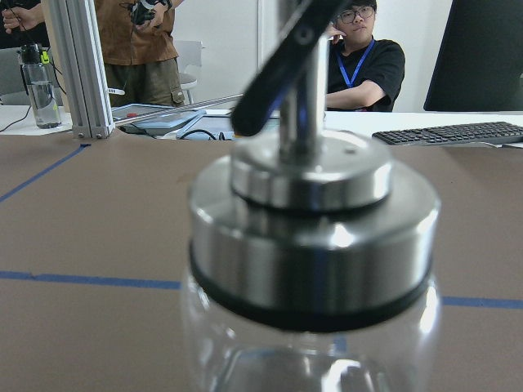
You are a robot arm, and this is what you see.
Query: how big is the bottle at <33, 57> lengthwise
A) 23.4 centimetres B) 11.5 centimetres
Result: A
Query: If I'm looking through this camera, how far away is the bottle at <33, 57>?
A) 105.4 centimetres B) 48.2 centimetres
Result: A
